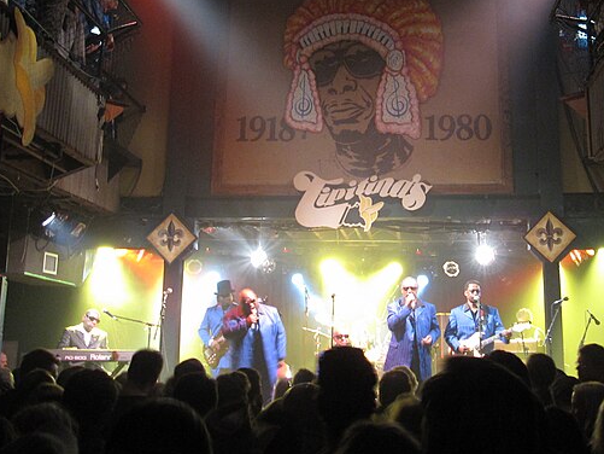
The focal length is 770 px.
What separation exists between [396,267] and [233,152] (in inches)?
361

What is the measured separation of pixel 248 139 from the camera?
15.7 meters

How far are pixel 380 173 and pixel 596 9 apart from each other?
208 inches

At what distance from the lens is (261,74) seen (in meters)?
15.9

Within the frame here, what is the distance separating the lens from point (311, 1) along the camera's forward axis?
15886 millimetres

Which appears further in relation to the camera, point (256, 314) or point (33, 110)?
point (256, 314)

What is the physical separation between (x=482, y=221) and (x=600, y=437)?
459 inches

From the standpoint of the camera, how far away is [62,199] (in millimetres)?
14294

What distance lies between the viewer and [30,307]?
1715 centimetres

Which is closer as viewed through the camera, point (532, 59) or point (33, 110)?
point (33, 110)

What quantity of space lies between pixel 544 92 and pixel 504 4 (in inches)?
80.8

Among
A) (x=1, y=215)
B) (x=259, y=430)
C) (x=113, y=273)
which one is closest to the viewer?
(x=259, y=430)

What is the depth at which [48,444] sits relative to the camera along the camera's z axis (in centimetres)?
237

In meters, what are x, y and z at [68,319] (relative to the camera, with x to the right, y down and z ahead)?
(-5.19, 2.04, 17.67)

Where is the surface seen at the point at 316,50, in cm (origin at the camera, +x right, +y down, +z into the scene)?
(30, -366, 1576)

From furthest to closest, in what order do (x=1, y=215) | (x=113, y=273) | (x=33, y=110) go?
(x=113, y=273) → (x=1, y=215) → (x=33, y=110)

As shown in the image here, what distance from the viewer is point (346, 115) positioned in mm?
15486

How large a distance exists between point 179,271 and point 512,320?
448 inches

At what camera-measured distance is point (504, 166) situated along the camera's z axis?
1488cm

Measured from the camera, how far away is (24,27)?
9.40 m

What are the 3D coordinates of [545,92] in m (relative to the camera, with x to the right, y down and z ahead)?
(4.85, -2.68, 14.92)

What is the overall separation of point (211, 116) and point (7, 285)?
5227mm

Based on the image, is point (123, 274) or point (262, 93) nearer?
point (262, 93)
